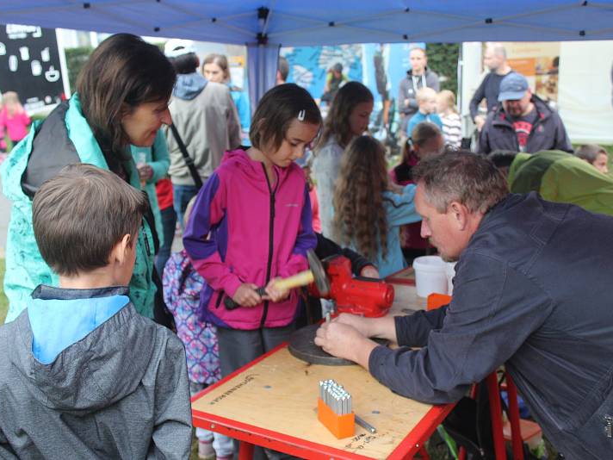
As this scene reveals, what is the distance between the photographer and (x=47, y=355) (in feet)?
4.20

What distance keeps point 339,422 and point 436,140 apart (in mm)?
3168

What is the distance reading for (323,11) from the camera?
12.7ft

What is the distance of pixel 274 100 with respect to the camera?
8.56ft

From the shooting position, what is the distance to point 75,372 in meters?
1.27

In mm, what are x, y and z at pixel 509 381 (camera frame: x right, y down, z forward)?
(903, 673, 2829)

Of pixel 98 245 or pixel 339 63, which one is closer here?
pixel 98 245

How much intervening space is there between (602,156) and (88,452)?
14.6 ft

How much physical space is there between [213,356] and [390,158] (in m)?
9.15

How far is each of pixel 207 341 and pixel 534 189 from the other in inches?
73.1

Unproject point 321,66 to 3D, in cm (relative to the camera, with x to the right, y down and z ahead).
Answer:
(27, -289, 1129)

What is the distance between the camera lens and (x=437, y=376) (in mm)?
1839

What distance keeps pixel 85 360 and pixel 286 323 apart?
56.2 inches

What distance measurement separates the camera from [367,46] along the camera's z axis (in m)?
11.3

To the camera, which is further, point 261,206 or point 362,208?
point 362,208

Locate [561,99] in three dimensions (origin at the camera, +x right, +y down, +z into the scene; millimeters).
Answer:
(5034, -2572, 12520)

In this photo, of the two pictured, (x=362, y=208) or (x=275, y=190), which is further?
(x=362, y=208)

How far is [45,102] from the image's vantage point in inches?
223

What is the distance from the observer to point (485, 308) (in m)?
1.77

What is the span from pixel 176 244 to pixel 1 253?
2048 mm

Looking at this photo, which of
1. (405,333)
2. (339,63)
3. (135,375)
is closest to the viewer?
(135,375)

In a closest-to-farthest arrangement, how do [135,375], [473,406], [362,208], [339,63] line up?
[135,375], [473,406], [362,208], [339,63]

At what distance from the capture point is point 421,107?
8.44m
